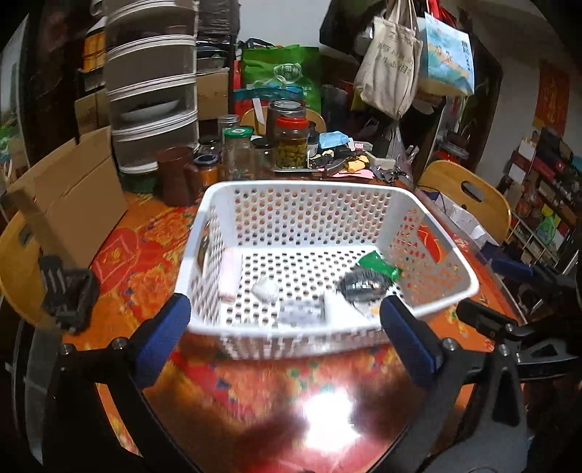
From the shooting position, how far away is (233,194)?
0.30 meters

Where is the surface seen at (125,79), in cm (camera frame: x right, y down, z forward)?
(-34.1, -32.1, 30.1)

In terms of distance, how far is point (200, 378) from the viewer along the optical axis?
205 millimetres

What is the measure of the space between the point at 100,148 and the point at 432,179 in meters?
0.97

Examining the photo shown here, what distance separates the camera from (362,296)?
27.7 centimetres

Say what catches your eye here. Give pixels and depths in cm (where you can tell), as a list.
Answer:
- white perforated basket (291, 191): 31.0 cm
- grey packet (302, 311): 27.6 cm
- green packet (378, 266): 31.7 cm
- brown pot (178, 175): 40.8 cm
- cardboard box (73, 197)
- pink-white roll (231, 275): 28.4 cm

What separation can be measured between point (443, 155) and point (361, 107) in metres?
1.32

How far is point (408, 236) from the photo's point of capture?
1.022 feet

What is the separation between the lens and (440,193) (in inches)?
25.60

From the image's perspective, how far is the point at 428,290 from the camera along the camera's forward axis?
0.26m

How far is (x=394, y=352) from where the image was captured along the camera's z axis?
0.794 ft

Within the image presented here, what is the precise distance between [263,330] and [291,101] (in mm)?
600

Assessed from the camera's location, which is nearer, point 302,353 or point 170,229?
point 302,353

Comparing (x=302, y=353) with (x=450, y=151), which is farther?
(x=450, y=151)

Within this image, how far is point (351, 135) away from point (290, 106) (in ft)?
2.01

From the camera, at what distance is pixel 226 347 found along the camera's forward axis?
0.18 metres

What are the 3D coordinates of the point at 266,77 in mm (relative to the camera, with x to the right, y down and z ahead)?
(-83, -688, 839)

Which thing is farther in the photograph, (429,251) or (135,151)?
(135,151)
